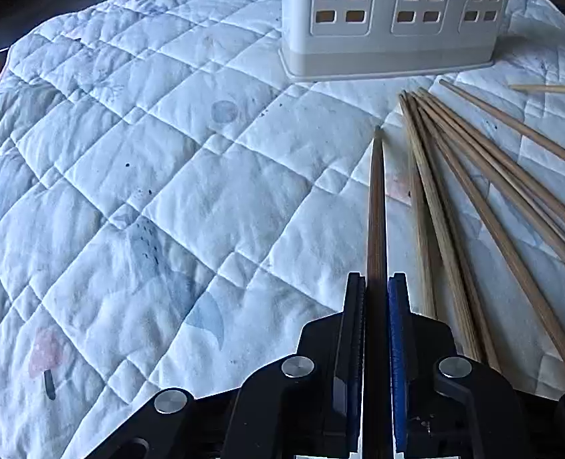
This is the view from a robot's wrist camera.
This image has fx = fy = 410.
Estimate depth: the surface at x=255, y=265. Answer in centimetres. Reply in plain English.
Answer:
Measured from the camera, the surface at x=255, y=265 is 20.1 cm away.
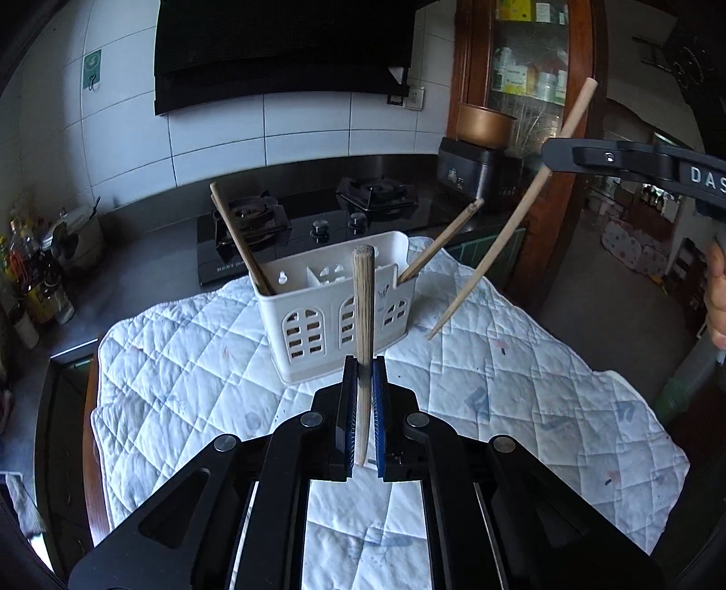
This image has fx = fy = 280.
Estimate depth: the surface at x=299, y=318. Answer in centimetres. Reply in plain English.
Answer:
Measured from the camera, the surface at x=299, y=318 is 27.3 cm away.
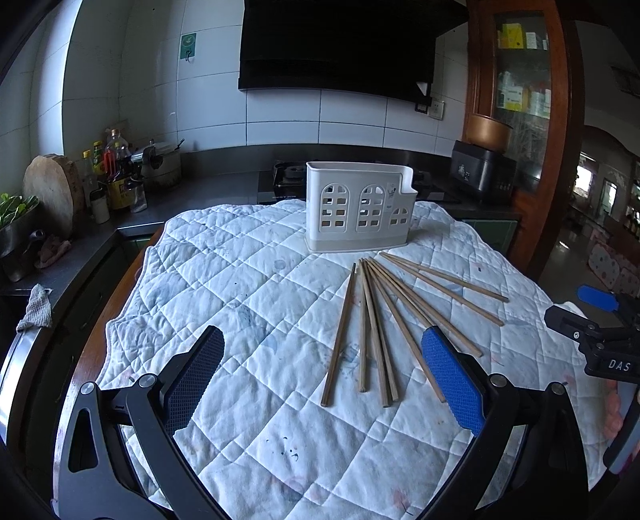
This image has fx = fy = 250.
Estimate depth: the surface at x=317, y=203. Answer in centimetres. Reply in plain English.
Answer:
Measured from the camera, the surface at x=317, y=203 is 37.4 cm away.
